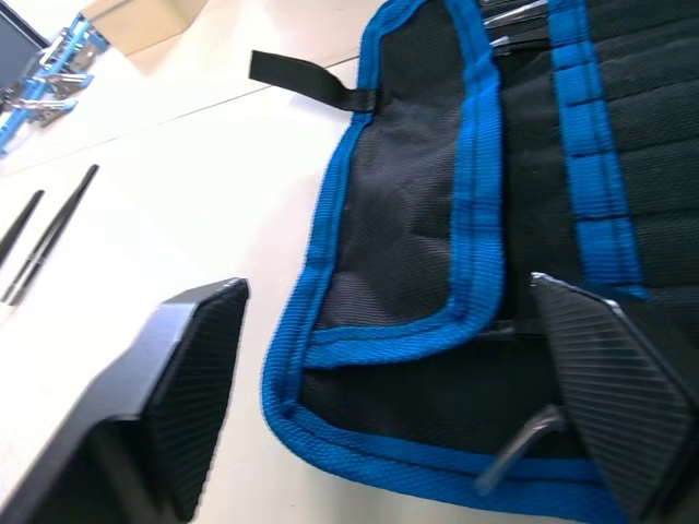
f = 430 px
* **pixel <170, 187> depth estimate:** 0.257 m
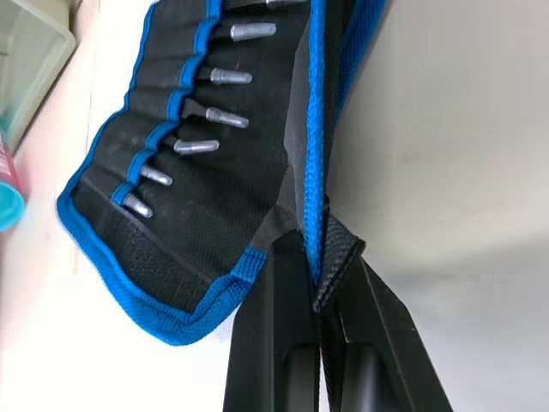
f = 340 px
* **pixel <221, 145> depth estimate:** 0.147 m
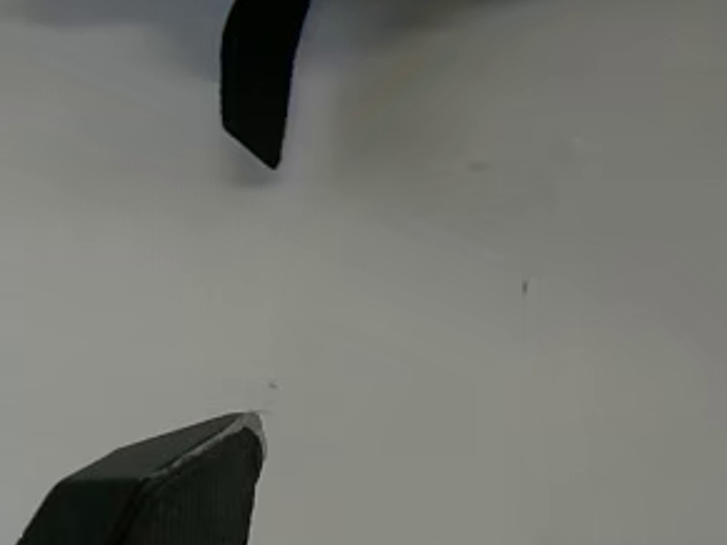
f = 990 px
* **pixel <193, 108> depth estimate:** 0.213 m
